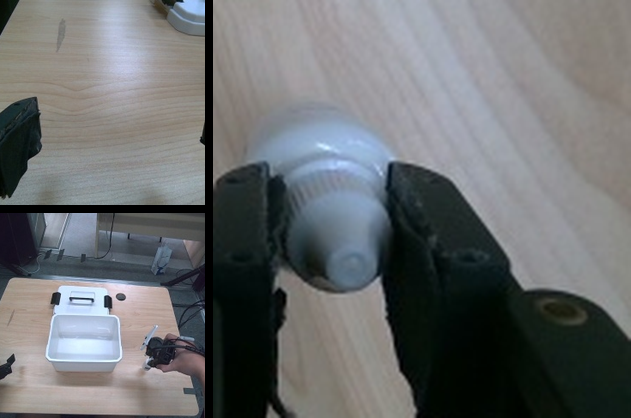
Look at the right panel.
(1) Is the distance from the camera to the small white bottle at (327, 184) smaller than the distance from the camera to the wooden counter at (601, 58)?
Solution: yes
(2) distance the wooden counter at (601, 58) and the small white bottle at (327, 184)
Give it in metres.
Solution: Between the wooden counter at (601, 58) and the small white bottle at (327, 184), the distance is 0.134m.
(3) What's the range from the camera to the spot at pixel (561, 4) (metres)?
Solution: The camera sees the spot at pixel (561, 4) at a depth of 0.198m.
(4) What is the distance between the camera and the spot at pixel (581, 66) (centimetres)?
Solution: From where the picture was taken, the spot at pixel (581, 66) is about 20.5cm away.
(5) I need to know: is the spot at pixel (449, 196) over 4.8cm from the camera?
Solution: yes
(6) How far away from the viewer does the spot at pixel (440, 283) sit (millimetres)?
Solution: The distance between the lens and the spot at pixel (440, 283) is 81mm.
